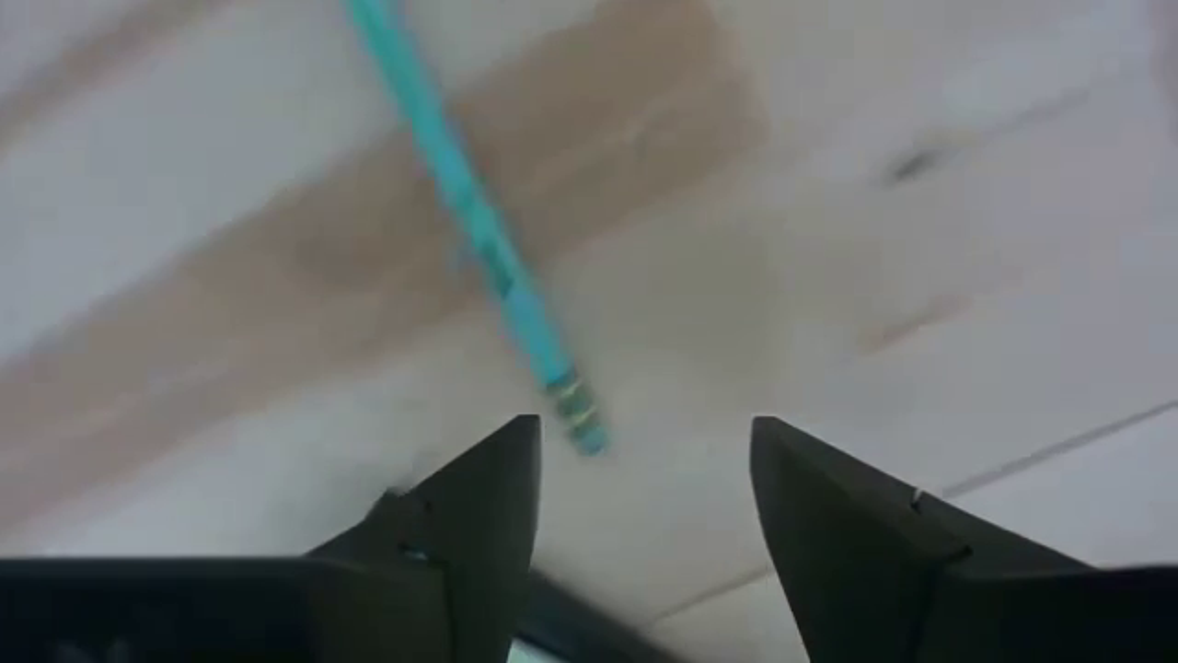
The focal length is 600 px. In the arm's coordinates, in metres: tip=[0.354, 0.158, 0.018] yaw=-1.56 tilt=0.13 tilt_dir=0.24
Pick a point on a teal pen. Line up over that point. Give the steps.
Teal pen: at (381, 28)
Where the gripper would land: (640, 385)
Offset right in the image ≈ -0.053 m
Offset up in the image ≈ 0.075 m
Image right, in the arm's axes = (cos(yaw), sin(yaw)) = (cos(-1.56), sin(-1.56)) = (0.011, -1.000)
Image up, in the arm's axes = (-sin(yaw), cos(yaw)) = (1.000, 0.011)
Move = offset right × image right + offset up × image up = -0.053 × (0.011, -1.000) + 0.075 × (1.000, 0.011) = (0.074, 0.054) m
Target = tip + move = (0.354, 0.158) + (0.074, 0.054) = (0.428, 0.212) m
Distance to move = √(0.074² + 0.054²) = 0.092 m
Already lined up (within 0.02 m)? 0.092 ≥ 0.02, so no
